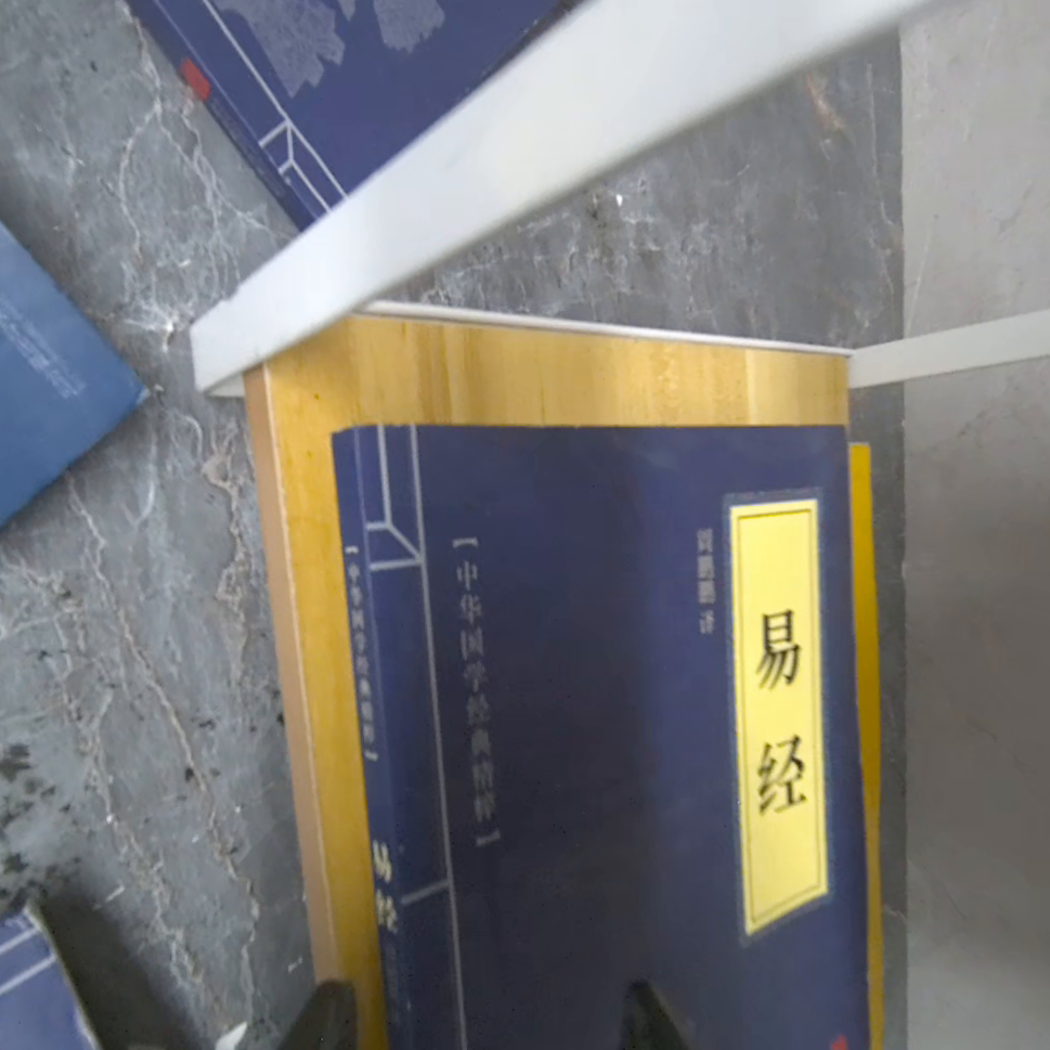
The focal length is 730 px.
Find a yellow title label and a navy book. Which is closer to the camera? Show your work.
Yellow title label: pixel (776, 585), depth ~ 16.8 cm
Navy book: pixel (603, 585), depth ~ 13.7 cm
Compare the depths: 13.7 < 16.8
Answer: navy book
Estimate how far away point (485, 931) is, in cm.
12.5
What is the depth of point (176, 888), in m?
0.151
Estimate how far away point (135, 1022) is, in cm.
14.8
